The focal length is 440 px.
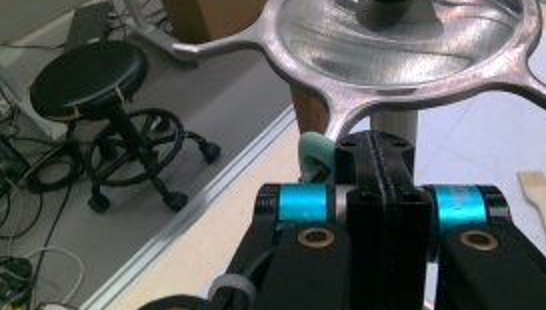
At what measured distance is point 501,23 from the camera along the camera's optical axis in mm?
114

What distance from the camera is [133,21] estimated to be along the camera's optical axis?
2134 millimetres

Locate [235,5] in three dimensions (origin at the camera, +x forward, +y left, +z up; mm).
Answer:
(1842, 153, 629)

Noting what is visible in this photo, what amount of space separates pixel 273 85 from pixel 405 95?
1622mm

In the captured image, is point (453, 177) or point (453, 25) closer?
point (453, 25)

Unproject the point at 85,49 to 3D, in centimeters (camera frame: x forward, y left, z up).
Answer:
(130.0, 52.7, 30.2)

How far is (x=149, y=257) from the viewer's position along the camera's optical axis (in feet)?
4.32

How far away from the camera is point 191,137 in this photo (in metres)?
1.48

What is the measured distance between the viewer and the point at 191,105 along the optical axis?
68.16 inches

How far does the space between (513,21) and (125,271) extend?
4.391 feet

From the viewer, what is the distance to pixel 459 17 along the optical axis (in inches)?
4.63

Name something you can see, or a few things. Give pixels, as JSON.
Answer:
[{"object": "spatula handle", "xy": [315, 157]}]

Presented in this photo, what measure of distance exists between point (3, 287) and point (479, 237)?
5.069 ft

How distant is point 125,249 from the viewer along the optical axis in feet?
4.46

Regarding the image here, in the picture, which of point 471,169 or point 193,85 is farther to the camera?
point 193,85

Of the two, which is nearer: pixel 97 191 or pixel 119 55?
pixel 119 55

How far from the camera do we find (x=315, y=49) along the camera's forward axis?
0.12m

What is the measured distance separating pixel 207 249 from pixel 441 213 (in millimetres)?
505
